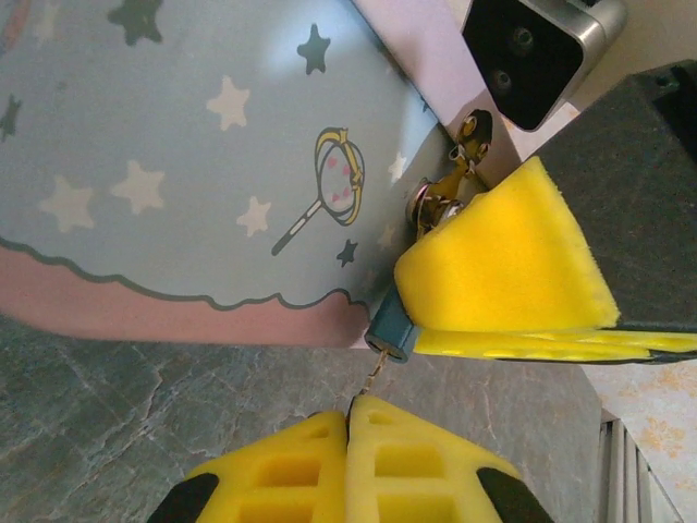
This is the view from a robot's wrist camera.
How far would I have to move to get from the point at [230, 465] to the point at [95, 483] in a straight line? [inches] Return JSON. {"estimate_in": 4}
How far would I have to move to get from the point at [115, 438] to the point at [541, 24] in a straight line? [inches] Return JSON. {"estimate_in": 8}
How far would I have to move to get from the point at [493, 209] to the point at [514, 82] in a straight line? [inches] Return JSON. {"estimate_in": 3}
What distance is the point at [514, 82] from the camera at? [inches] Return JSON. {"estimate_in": 6}
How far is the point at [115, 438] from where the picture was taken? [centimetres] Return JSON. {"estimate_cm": 15}
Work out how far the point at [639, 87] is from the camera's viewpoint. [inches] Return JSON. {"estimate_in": 3}
